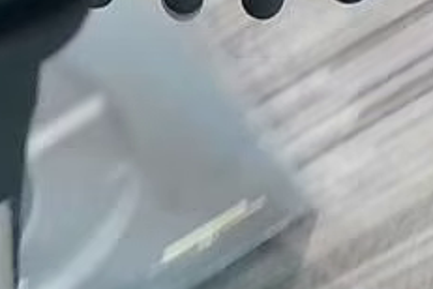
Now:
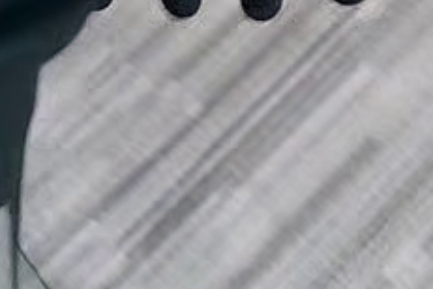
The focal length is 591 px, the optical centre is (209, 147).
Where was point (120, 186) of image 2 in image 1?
[363, 37]
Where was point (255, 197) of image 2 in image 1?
out of view
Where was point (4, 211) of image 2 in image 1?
on the gripper
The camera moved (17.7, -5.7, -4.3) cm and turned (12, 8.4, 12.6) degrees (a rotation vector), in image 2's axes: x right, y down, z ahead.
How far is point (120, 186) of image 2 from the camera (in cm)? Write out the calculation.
Same point in image 1: (363, 37)
Lens distortion: small
Without the rotation = (363, 37) rotated by (-12, -8.4, -12.6) degrees = (258, 142)
Disparity in x = 258 - 120 = 138 px
Pixels from centre = 258 - 209 = 49 px
Depth = (focal length · move right - pixels from centre · move ahead) / disparity = (591 · 17.7 - 49 · (-4.3)) / 138 = (10460.7 - (-210.7)) / 138 = 10671.4 / 138 = 77.3 cm
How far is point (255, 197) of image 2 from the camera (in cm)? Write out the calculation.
Same point in image 1: out of view, so can't triangulate
Depth ≈ 71.3 cm
